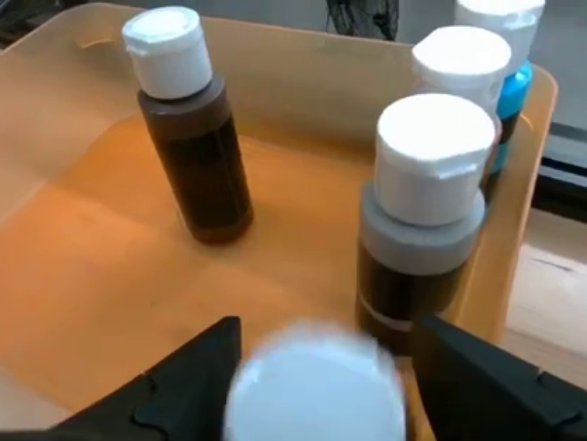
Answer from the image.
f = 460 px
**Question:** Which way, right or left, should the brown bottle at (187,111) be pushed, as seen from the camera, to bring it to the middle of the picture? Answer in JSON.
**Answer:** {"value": "right"}

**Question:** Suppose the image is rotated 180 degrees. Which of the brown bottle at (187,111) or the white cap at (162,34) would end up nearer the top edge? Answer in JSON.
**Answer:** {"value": "the brown bottle"}

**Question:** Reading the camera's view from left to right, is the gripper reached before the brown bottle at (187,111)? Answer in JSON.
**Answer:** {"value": "no"}

